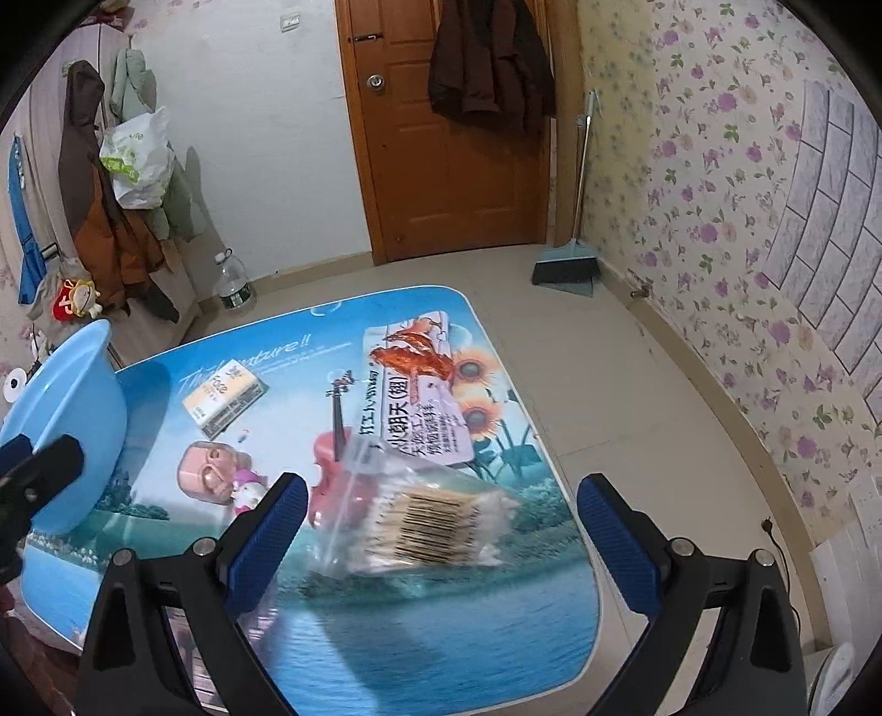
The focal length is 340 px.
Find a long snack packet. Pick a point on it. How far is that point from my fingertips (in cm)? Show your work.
Where the fingertips would meet: pixel (444, 470), depth ≈ 12.9 cm
Long snack packet: pixel (422, 397), depth ≈ 22.0 cm
Ahead = object depth - fingertip depth = 22.0 - 12.9 = 9.1 cm
Right of the fingertips ≈ -1.4 cm
Down from the fingertips ≈ -2.4 cm
Total distance = √(ahead² + right² + down²) = √(9.1² + (-1.4)² + (-2.4)²) = 9.5 cm
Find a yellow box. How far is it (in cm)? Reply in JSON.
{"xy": [224, 397], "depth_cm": 21.9}
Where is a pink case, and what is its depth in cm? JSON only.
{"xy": [208, 474], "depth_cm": 16.8}
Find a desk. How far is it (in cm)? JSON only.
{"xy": [452, 650], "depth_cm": 11.7}
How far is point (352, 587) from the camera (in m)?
0.142
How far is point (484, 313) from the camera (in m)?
1.229
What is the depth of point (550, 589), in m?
0.135
